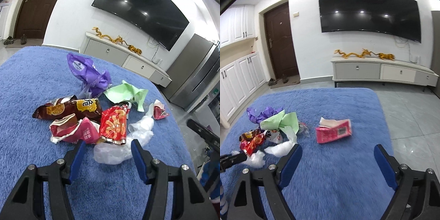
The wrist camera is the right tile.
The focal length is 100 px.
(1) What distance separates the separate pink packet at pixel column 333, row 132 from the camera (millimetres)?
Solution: 200 millimetres
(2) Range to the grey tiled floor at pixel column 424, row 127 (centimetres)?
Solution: 69.7 centimetres
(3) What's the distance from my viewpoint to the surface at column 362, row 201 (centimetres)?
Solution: 10.5 centimetres
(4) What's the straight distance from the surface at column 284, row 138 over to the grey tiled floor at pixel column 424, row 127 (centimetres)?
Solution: 114.4 centimetres
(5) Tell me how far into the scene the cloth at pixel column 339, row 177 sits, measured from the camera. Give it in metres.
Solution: 0.145 metres
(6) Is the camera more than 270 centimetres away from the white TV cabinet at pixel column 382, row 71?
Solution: no
